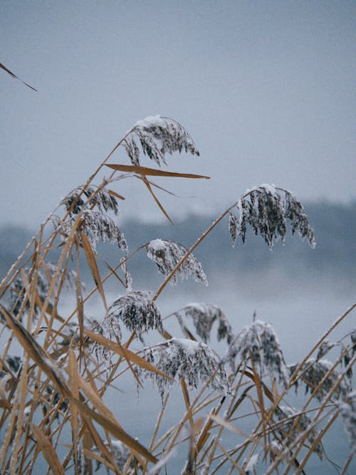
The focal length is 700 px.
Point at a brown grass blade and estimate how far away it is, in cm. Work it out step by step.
Position in the image: (76, 395)
Edges: (72, 350), (75, 458)
Span in pixels = √((75 − 72)² + (458 − 350)²) = 108 px
True span ≈ 22.0 cm
Depth = focal length × true span / span in pixels = 700 × 22.0 / 108 = 142.6 cm
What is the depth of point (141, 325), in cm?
162.8
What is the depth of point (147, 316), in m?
1.625
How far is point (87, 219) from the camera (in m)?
1.697
